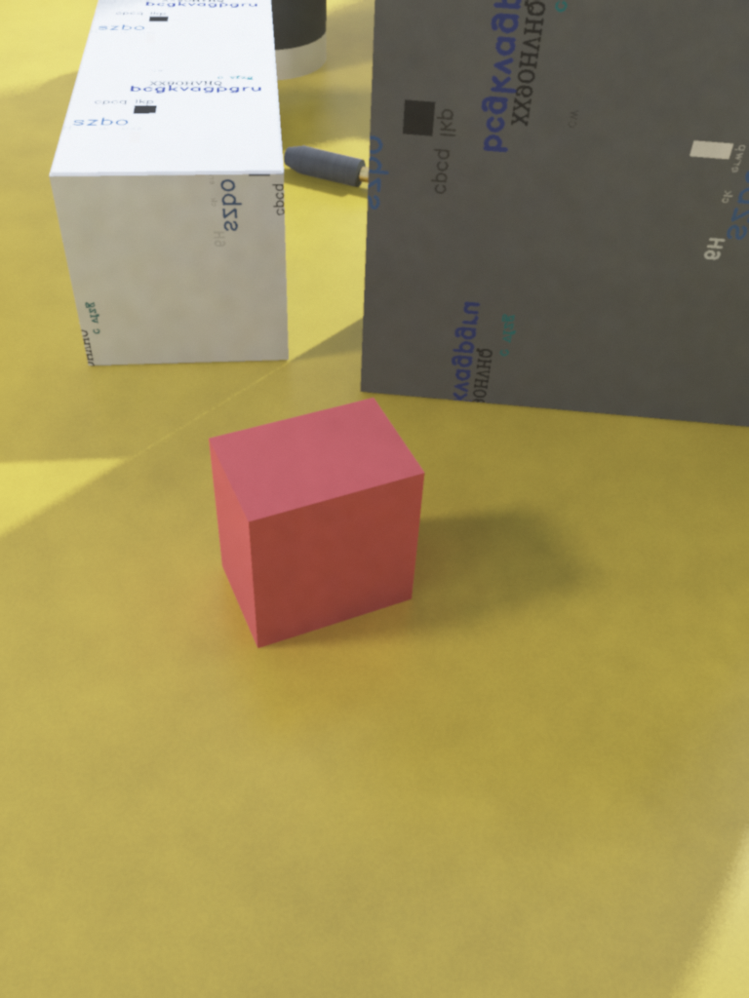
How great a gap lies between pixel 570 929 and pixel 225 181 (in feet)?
0.71

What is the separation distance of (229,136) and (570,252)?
110 millimetres

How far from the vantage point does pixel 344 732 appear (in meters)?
0.23

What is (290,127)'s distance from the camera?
1.519 ft

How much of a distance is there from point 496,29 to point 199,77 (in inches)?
5.13

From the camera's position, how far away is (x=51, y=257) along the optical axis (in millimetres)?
374

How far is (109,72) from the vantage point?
1.084 ft

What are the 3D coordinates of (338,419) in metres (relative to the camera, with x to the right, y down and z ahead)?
(-0.009, -0.020, 0.241)

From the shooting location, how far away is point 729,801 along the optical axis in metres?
0.22

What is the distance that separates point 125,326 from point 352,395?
0.08m

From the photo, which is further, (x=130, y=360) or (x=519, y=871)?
(x=130, y=360)

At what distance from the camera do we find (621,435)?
1.028 ft

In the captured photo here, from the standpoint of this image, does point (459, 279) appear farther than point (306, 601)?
Yes

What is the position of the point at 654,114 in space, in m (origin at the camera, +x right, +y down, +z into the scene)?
(0.072, -0.098, 0.250)

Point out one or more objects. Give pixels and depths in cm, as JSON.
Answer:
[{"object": "block", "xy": [316, 518], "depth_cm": 22.4}]

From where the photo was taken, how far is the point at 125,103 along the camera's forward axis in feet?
1.03

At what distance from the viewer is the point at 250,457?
230 millimetres
